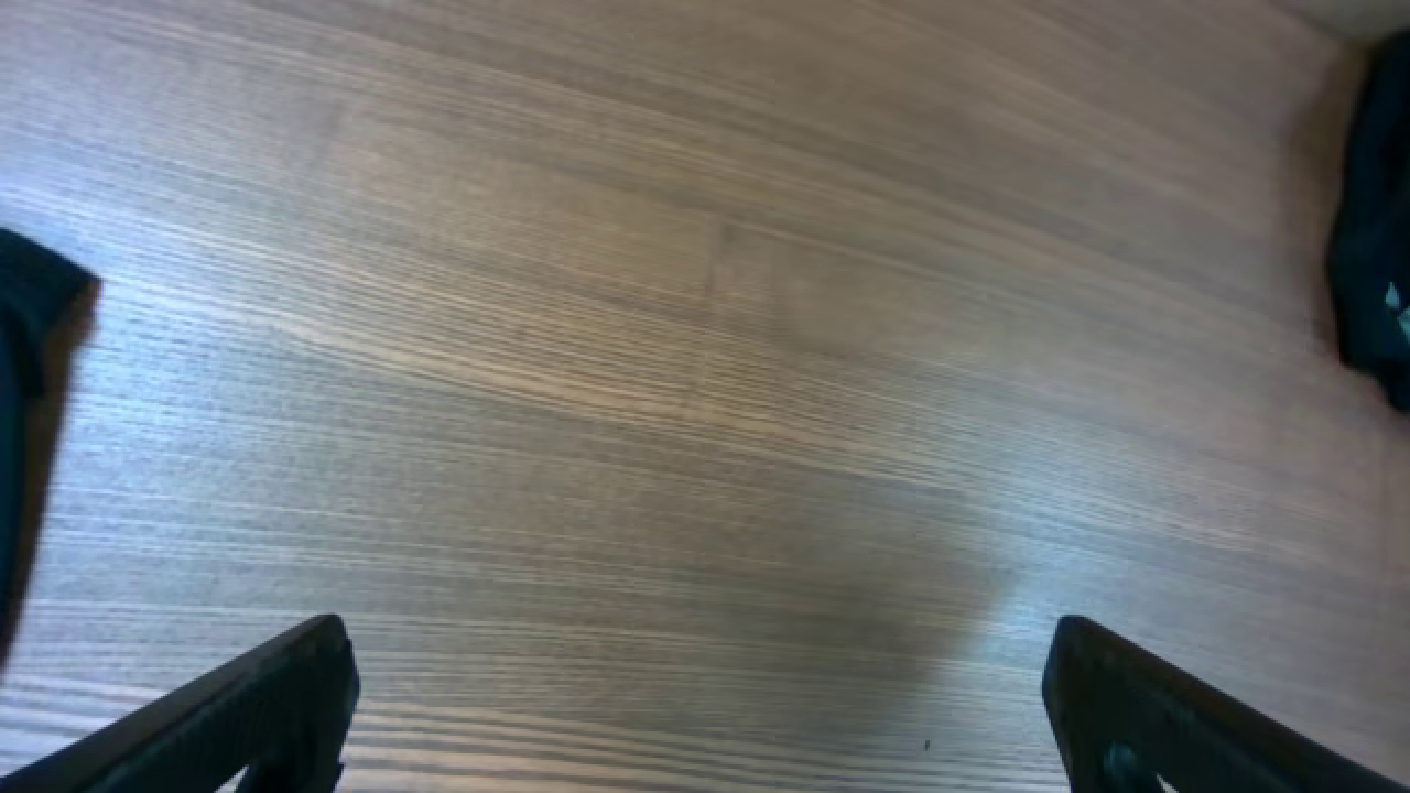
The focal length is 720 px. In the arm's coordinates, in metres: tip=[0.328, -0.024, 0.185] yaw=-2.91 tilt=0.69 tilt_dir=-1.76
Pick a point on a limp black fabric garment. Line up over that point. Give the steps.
Limp black fabric garment: at (47, 283)
Where the gripper would land: (540, 557)
Gap right in the picture ~ -0.163 m
Gap up in the picture ~ 0.090 m
Picture right, in the arm's axes = (cos(yaw), sin(yaw)) = (cos(-2.91), sin(-2.91)) = (-0.973, -0.230)
Picture up, in the arm's axes = (-sin(yaw), cos(yaw)) = (0.230, -0.973)
Move = gap right * picture right + gap up * picture up = -0.163 * (-0.973, -0.230) + 0.090 * (0.230, -0.973) = (0.179, -0.050) m
New position = tip + move = (0.328, -0.024) + (0.179, -0.050) = (0.507, -0.074) m
Length of the move = sqrt(0.179**2 + (-0.050)**2) = 0.186 m
Lined up to begin with (within 0.02 m)? 0.186 >= 0.02, so no
